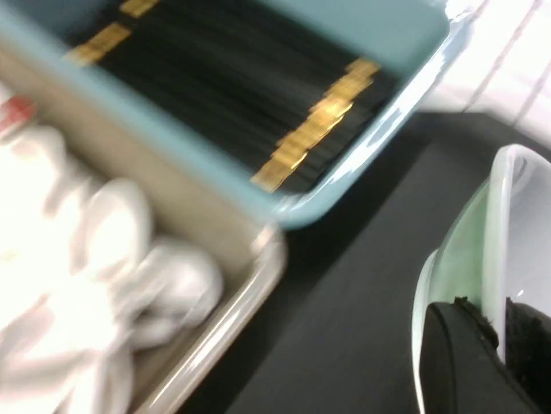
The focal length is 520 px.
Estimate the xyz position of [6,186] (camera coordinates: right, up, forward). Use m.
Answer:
(-0.154, 0.012, 0.300)

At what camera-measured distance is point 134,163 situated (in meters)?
0.323

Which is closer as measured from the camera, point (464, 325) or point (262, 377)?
point (464, 325)

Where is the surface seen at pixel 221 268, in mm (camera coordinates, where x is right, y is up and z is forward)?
(-31, -35, 299)

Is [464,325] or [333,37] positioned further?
[333,37]

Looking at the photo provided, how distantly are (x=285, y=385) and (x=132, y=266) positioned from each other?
12.9 centimetres

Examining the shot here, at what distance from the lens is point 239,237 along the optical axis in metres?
0.293

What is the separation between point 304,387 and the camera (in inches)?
13.59

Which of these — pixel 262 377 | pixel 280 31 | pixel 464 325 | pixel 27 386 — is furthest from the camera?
pixel 280 31

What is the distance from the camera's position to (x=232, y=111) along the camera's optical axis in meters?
0.415

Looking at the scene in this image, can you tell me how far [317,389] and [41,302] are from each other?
7.11 inches

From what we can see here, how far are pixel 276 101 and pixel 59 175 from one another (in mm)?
176

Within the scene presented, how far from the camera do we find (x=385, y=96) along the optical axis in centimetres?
42.6

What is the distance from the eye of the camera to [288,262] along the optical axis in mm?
378

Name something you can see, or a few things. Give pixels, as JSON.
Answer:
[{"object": "dish", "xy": [536, 230]}]

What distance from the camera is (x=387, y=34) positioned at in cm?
41.5

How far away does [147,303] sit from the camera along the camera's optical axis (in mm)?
299

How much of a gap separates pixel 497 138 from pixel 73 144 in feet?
1.076
